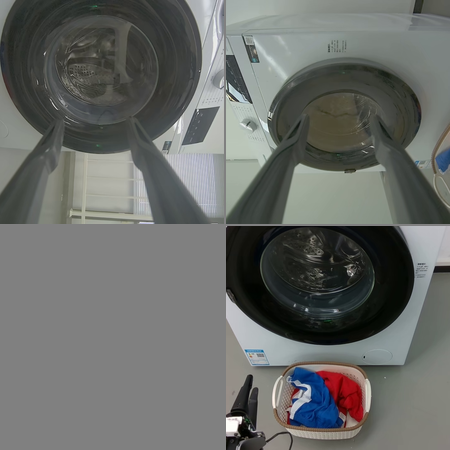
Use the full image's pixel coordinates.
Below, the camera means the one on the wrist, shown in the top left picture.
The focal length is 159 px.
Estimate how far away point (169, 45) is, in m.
0.36
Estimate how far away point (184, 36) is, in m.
0.34
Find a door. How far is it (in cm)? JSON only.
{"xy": [22, 81], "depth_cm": 41.1}
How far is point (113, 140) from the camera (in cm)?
50.6
